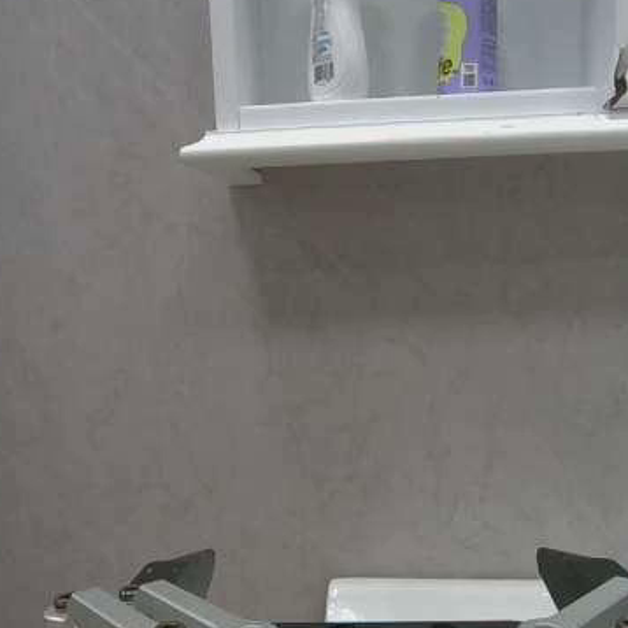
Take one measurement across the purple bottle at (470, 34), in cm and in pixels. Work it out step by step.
Real span ≈ 4.1 cm
Edges: (442, 34), (497, 34)
Span in pixels = 497 - 442 = 55 px
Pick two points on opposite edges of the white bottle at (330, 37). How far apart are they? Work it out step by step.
Real span ≈ 3.8 cm
Edges: (311, 37), (363, 37)
Span in pixels = 363 - 311 = 52 px
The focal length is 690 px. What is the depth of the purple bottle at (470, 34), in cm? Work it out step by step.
Depth = focal length * real span / span in pixels = 690 * 4.1 / 55 = 51.4 cm
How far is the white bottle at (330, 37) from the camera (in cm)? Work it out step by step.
Depth = focal length * real span / span in pixels = 690 * 3.8 / 52 = 50.4 cm
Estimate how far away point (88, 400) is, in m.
0.66
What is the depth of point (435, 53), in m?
0.57
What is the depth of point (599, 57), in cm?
50.0
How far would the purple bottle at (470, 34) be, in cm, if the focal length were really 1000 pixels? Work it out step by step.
Depth = focal length * real span / span in pixels = 1000 * 4.1 / 55 = 74.5 cm
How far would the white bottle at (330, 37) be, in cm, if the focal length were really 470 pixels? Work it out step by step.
Depth = focal length * real span / span in pixels = 470 * 3.8 / 52 = 34.3 cm
